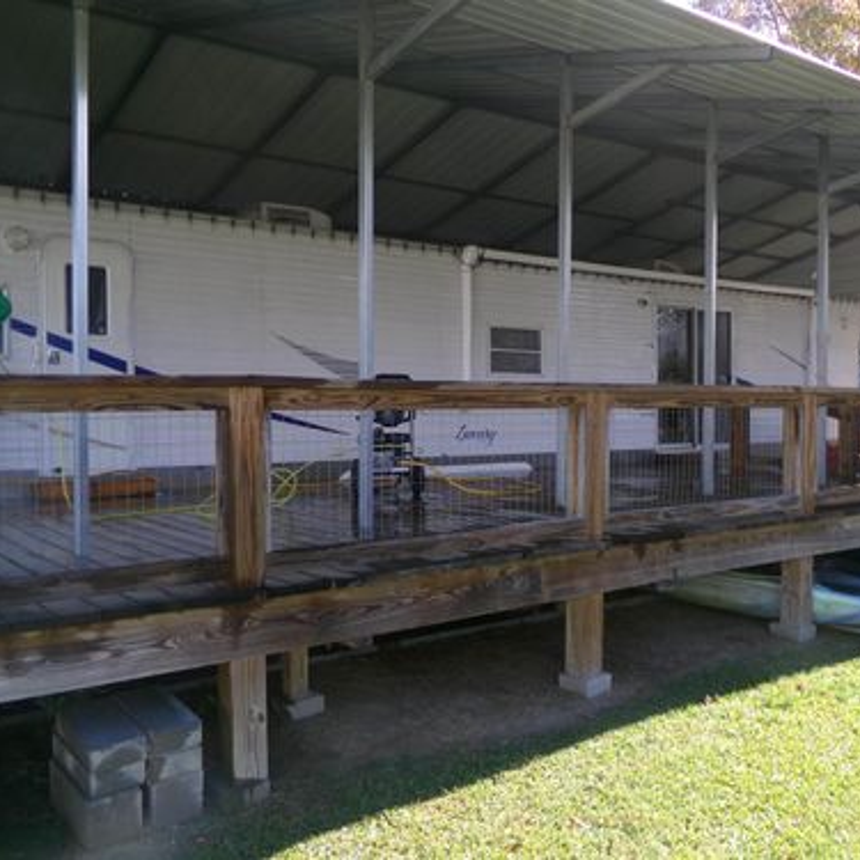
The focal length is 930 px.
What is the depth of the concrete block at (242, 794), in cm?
380.9
